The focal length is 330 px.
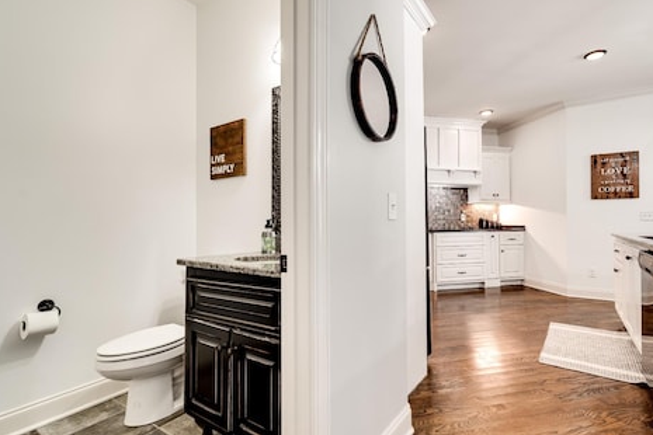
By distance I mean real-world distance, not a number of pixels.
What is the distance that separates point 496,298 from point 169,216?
397cm

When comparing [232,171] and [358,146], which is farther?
[232,171]

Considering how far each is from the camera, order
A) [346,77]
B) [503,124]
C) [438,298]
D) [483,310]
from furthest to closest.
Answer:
[503,124] > [438,298] > [483,310] > [346,77]

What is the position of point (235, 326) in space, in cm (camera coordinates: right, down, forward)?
(-38, 47, 148)

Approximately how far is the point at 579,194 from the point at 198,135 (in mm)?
4567

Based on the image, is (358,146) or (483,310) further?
(483,310)

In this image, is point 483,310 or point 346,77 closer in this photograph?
point 346,77

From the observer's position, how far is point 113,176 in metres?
2.31

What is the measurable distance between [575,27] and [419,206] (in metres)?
2.10

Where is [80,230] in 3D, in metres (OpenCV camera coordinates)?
(-1.47, 0.08, 2.17)

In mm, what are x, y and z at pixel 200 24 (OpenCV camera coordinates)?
(-952, -1489, 2697)

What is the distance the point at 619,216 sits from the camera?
3.87 metres

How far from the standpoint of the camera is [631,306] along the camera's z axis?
2.21 meters

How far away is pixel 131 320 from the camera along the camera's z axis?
2.36 m

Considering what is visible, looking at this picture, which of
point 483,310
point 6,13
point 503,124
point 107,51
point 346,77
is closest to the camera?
point 346,77

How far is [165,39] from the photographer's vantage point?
255 centimetres

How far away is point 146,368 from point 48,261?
87cm

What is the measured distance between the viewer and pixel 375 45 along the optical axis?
144 cm

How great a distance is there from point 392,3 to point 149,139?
1834 mm

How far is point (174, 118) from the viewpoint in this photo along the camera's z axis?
8.50 ft

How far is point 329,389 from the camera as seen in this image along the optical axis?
1096 mm

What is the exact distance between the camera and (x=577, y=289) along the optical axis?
4.07m

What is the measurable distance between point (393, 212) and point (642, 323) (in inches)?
70.0
